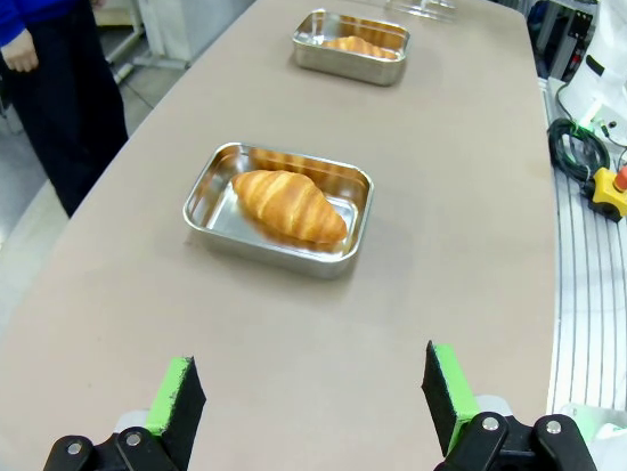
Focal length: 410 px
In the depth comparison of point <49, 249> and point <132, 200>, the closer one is point <132, 200>.
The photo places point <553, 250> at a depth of 46.9 cm.
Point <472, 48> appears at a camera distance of 72.2 cm.
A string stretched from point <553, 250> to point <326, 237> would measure 29.5 cm.
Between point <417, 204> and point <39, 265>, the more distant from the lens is point <39, 265>.
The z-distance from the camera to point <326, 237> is 44.2 cm.
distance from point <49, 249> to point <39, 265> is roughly 8.2 cm
